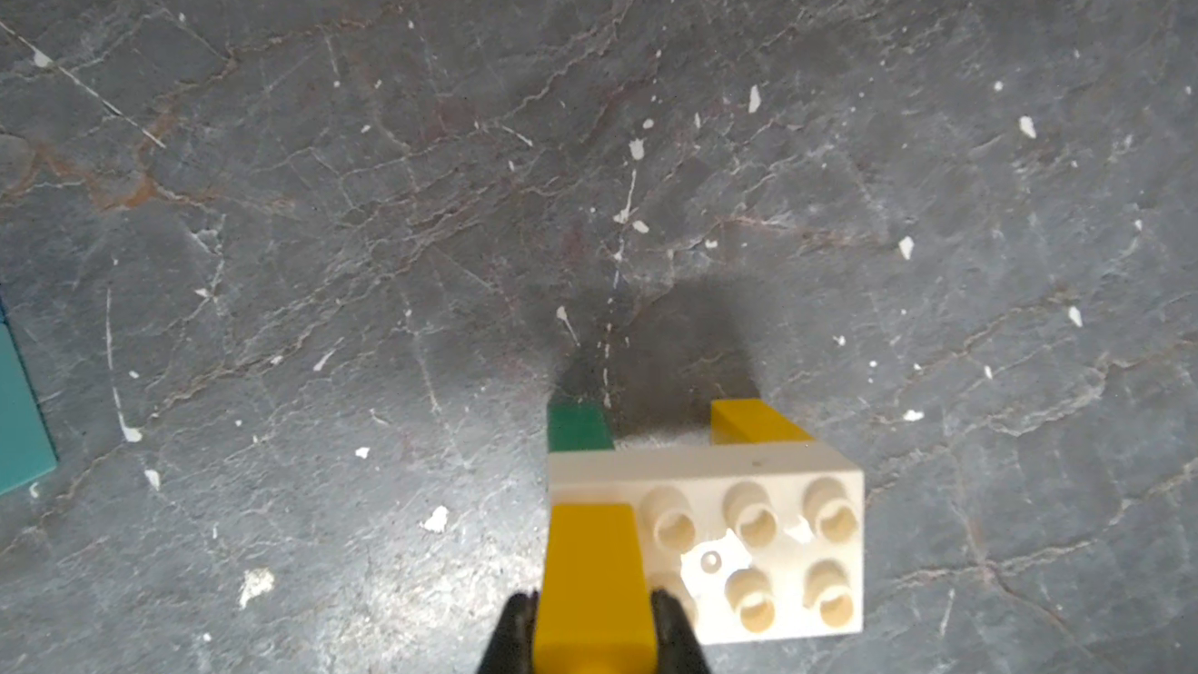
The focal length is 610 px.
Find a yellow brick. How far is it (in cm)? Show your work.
Position in the image: (596, 649)
Opposite edges: (533, 661), (656, 661)
Span in the image = 656 - 533 = 123 px
Physical span ≈ 1.5 cm
Distance from the camera = focal length * physical span / span in the image = 610 * 1.5 / 123 = 7.4 cm
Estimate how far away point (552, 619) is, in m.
0.079
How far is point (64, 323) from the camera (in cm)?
16.0
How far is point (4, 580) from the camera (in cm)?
16.1
